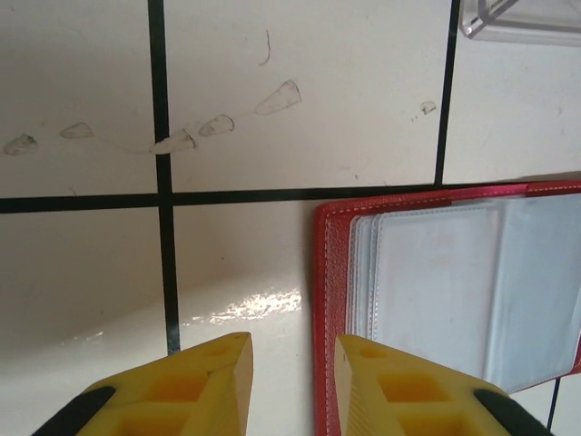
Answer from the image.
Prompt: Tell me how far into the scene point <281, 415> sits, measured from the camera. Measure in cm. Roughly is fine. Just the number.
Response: 13

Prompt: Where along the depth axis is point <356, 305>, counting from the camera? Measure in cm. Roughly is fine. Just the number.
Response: 13

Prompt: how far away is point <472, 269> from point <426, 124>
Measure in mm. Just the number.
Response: 61

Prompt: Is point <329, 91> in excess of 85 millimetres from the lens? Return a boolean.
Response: true

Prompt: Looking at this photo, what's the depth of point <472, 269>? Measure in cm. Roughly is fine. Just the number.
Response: 14

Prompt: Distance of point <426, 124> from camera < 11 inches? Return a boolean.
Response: true

